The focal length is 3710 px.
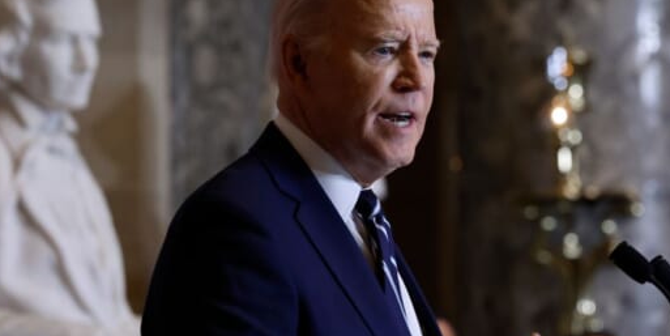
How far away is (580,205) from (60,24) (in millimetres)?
3890

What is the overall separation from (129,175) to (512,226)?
166 cm

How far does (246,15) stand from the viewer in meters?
15.1

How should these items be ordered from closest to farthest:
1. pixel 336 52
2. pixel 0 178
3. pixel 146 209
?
pixel 336 52, pixel 0 178, pixel 146 209

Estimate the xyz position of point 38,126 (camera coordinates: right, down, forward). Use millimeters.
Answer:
(-901, -127, 11300)

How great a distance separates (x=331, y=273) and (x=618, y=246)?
66 cm

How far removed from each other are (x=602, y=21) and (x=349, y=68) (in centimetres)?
906

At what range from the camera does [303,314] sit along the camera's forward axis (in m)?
5.52

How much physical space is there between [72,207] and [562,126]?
136 inches

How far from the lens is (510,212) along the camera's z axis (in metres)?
15.1

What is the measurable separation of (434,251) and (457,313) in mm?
7541

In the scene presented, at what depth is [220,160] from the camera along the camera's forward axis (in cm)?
1488

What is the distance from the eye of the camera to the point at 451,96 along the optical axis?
22576mm

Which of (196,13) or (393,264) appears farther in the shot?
(196,13)

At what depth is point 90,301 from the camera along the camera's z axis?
11.1 meters

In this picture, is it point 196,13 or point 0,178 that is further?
point 196,13

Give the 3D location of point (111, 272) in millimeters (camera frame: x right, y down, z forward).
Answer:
(-683, 320, 11365)

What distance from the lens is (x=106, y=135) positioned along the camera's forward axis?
1447cm

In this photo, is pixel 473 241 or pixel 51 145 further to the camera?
pixel 473 241

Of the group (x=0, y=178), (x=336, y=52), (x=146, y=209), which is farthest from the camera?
(x=146, y=209)

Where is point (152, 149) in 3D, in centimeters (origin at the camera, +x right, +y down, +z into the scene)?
(-72, -7, 1459)

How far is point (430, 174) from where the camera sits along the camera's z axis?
23370 millimetres

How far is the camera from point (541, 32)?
14895 mm
